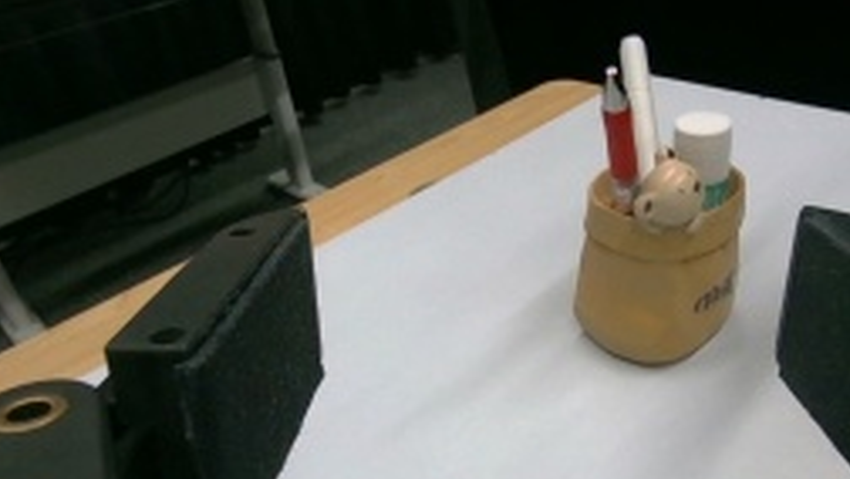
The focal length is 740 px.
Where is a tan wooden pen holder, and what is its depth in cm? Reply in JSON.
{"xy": [656, 291], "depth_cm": 33.1}
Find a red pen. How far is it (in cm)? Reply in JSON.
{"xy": [615, 99], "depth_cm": 27.5}
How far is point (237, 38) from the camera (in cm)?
217.9
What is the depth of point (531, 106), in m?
0.702
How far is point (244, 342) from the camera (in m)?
0.087
